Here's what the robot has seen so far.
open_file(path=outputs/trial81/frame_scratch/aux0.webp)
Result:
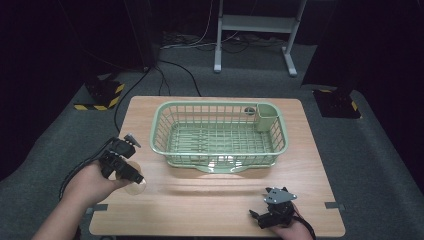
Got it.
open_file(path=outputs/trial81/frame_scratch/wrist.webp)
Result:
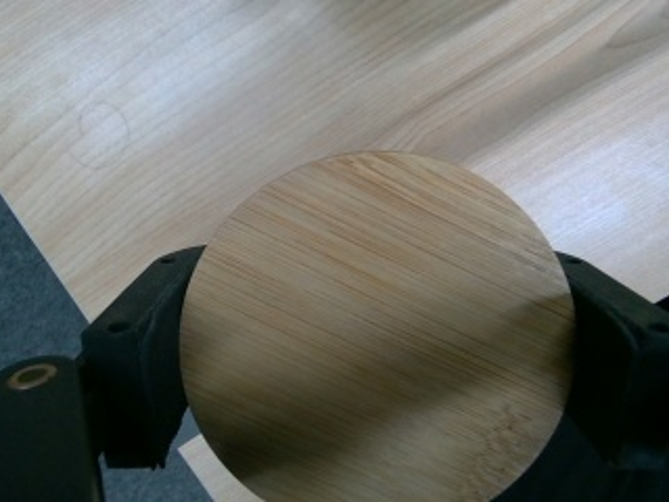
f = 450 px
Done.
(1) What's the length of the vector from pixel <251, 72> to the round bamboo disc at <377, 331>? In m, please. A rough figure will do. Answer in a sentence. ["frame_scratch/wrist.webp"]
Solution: That's roughly 0.20 m.
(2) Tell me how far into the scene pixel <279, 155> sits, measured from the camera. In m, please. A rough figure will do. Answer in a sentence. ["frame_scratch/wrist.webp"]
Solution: It's roughly 0.24 m from the lens.
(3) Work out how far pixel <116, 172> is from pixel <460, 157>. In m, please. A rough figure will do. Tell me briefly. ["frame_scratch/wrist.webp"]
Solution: About 0.19 m, straight-line.
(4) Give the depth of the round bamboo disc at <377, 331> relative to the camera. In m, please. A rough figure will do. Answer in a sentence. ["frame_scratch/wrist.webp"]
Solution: Its depth is about 0.07 m.
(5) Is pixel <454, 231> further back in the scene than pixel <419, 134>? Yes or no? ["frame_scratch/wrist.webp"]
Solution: No.
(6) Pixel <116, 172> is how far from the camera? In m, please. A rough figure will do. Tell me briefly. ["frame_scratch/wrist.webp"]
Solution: 0.24 m.
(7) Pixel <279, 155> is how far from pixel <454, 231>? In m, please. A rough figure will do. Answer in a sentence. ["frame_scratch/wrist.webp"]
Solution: My estimate is 0.19 m.
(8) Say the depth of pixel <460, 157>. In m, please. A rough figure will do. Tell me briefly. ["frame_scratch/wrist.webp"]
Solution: Close to 0.25 m.
